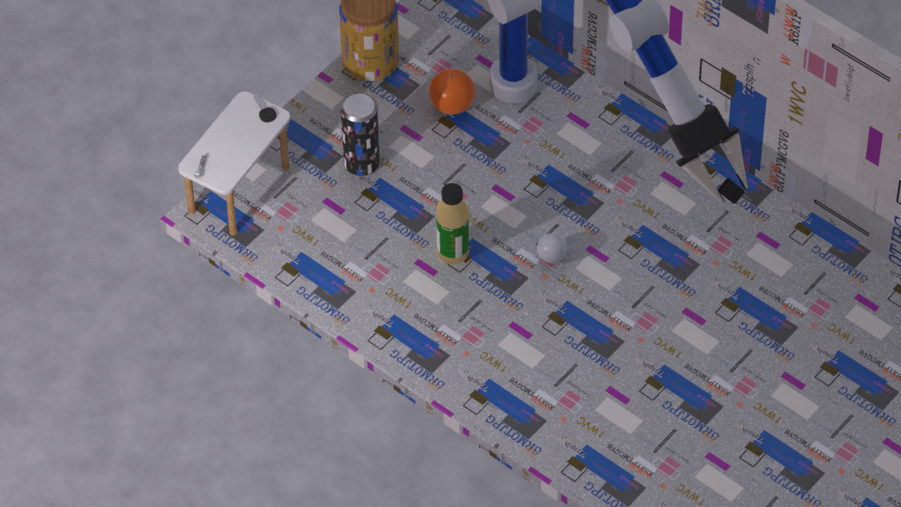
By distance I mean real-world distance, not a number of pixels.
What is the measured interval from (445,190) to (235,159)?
31.3 cm

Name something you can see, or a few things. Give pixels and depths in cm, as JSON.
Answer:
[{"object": "bottle", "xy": [452, 225], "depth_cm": 517.3}, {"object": "ball", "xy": [552, 248], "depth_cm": 521.4}]

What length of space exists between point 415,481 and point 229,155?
875 mm

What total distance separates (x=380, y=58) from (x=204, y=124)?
3.229 ft

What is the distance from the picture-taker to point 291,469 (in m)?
5.905

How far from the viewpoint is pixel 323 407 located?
597.7 cm

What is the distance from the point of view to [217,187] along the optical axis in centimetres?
519.0

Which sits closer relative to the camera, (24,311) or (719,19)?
(719,19)

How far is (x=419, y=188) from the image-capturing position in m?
5.330

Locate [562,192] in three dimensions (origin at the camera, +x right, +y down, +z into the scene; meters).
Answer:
(0.164, -0.089, 5.323)

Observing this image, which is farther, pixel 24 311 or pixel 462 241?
pixel 24 311

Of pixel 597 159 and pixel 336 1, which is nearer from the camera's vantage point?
pixel 597 159

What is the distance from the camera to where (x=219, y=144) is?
5238 millimetres

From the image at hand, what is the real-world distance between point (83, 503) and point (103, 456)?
94 mm

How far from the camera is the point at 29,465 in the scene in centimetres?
591.5

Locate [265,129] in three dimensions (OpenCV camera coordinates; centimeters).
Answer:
(-26.6, -17.8, 525.2)

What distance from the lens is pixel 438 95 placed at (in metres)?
5.372

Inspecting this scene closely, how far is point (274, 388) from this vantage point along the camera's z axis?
600.1 cm
